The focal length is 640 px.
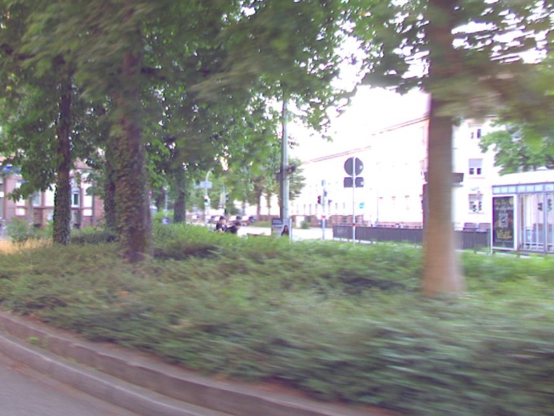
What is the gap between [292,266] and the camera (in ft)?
31.4

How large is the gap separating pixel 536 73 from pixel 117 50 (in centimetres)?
421

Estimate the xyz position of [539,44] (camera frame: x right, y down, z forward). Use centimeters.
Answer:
(258, -158, 676)

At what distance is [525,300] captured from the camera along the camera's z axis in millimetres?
6334

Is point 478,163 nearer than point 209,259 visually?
No

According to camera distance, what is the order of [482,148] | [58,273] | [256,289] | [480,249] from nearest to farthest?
[256,289], [58,273], [480,249], [482,148]

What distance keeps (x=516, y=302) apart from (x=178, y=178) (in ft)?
57.5

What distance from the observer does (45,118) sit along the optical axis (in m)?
17.5

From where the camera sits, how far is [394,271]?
8.62 meters

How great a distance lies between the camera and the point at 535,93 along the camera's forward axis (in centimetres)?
626

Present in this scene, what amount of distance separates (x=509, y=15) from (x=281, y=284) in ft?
13.6

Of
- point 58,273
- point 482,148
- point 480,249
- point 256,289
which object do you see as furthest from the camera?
point 482,148

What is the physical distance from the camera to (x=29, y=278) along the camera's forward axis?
9.01 metres

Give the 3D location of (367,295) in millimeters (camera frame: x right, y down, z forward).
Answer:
(1065, 1030, 8026)

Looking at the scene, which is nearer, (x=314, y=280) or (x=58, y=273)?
(x=314, y=280)

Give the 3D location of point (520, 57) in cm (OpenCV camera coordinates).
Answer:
(198, -122, 560)

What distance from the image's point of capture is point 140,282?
808 cm

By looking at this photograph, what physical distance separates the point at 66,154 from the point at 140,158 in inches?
236

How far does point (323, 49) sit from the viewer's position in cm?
1034

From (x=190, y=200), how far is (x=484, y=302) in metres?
24.8

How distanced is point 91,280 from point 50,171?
10.9 m

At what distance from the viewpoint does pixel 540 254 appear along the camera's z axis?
30.2 feet

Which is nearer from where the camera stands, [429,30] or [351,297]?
[429,30]
